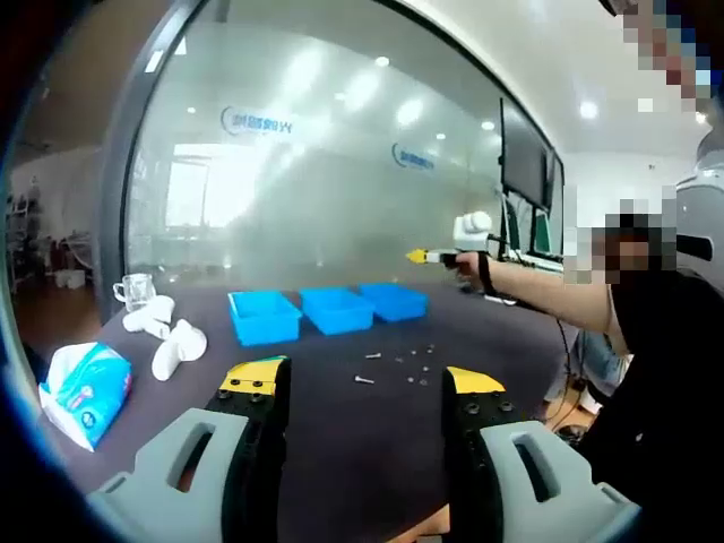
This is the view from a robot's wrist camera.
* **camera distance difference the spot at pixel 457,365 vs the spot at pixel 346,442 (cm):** 16
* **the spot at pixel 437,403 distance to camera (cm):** 25
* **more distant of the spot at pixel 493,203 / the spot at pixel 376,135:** spot at pixel 493,203
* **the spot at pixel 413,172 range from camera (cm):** 95
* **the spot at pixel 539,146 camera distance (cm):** 93
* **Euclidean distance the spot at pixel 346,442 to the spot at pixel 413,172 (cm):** 97
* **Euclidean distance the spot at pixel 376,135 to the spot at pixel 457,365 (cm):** 82
